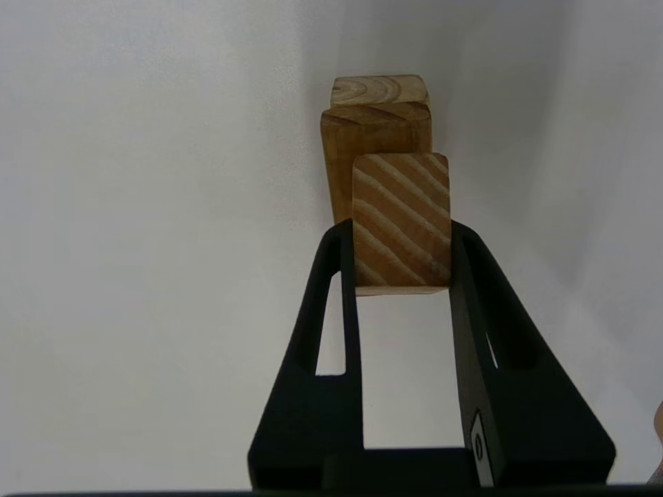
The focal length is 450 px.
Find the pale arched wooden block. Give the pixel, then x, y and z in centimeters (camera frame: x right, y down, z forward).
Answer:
[378, 90], at (1.4, -4.6, 13.0)

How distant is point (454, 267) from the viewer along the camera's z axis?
0.337ft

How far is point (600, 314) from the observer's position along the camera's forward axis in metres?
0.204

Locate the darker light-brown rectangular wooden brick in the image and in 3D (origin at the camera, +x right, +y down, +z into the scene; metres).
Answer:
[364,148], at (0.009, -0.025, 0.113)

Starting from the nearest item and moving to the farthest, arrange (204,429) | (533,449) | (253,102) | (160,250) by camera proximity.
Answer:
(533,449) < (253,102) < (160,250) < (204,429)

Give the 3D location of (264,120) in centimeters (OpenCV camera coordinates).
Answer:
(-2.4, -4.6, 16.3)

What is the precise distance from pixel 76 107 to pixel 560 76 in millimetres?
169

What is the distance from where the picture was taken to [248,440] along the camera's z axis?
0.288 metres

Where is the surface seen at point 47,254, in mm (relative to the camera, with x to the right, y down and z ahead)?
(-126, 3, 208)

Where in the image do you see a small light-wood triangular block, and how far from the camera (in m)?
[402,220], 0.108 m

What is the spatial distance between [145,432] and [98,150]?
19.4cm

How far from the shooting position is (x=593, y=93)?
146mm

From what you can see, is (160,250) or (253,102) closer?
(253,102)

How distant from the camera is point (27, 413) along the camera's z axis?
28.6 cm

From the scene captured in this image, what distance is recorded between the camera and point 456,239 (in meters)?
0.107

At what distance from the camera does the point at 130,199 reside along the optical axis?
0.614 ft

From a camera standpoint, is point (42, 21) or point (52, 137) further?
point (52, 137)

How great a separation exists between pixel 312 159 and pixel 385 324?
0.092 meters

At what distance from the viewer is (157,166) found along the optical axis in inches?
6.98

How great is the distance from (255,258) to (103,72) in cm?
8.9
